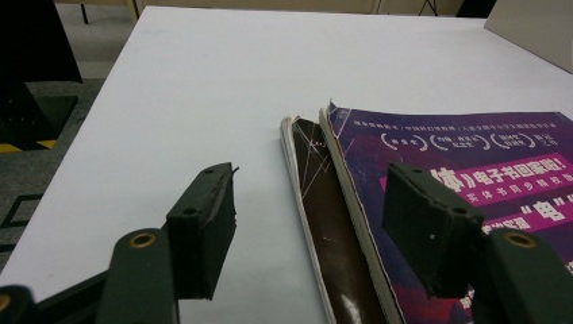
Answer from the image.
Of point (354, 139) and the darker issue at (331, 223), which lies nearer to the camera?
darker issue at (331, 223)
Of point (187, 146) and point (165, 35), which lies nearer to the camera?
point (187, 146)
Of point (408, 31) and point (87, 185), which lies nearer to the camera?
point (87, 185)
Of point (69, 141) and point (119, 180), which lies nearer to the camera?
point (119, 180)
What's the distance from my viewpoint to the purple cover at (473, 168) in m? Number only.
0.168
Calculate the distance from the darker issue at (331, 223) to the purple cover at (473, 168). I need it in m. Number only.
0.096
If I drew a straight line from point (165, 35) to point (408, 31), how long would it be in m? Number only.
0.285
